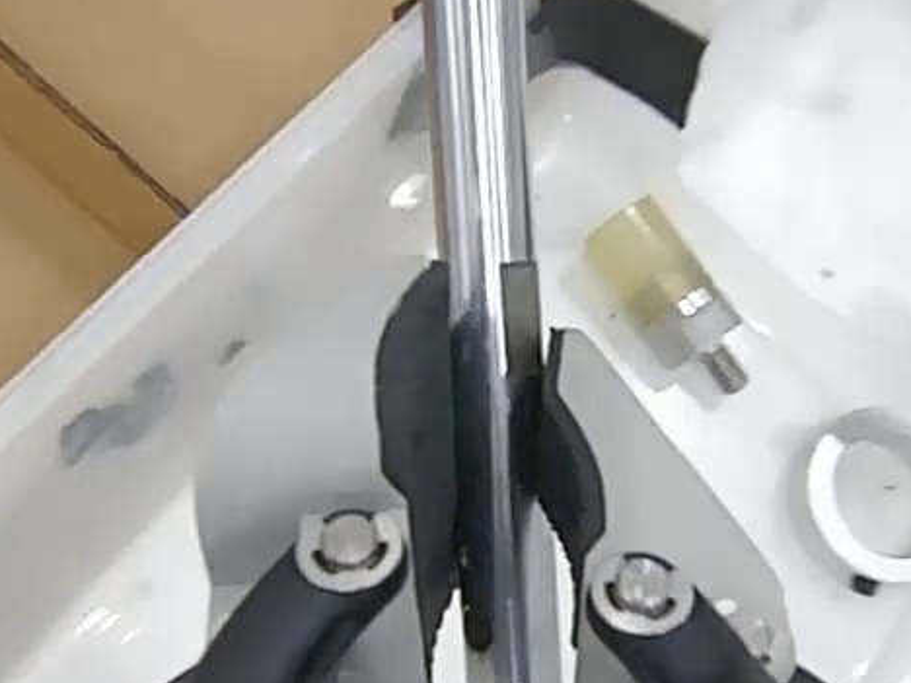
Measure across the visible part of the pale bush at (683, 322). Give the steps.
Physical span ≈ 6.1 cm
Endpoints: (609, 219), (734, 392)
Span in pixels = √((734 - 609)² + (392 - 219)²) = 213 px
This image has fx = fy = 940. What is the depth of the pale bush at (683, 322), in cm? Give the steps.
Depth = focal length × physical span / span in pixels = 940 × 6.1 / 213 = 26.9 cm
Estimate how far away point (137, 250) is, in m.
0.263
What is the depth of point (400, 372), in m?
0.107
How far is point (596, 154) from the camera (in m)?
0.296
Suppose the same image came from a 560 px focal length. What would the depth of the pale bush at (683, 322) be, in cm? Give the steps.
Depth = focal length × physical span / span in pixels = 560 × 6.1 / 213 = 16.0 cm
